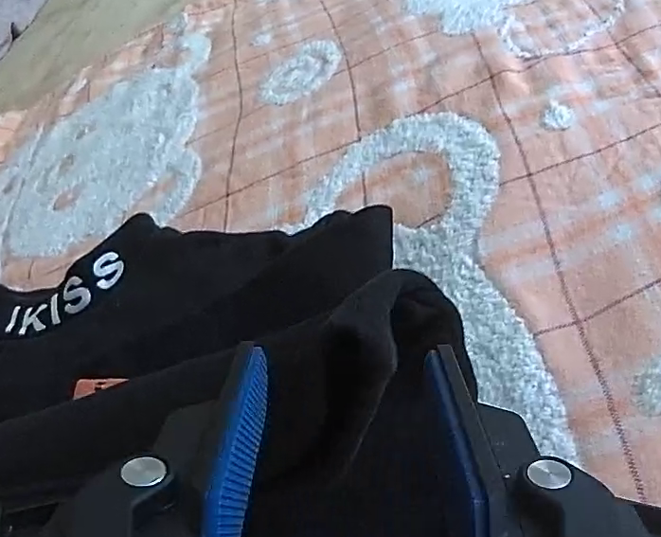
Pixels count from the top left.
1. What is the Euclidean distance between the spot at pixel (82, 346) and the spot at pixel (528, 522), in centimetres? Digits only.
25.4
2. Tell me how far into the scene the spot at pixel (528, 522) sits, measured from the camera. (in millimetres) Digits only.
72
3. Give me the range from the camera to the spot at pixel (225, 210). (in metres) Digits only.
0.316
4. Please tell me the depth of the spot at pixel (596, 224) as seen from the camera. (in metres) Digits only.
0.215
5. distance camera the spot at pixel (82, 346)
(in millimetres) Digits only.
275
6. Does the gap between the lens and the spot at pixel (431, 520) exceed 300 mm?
no
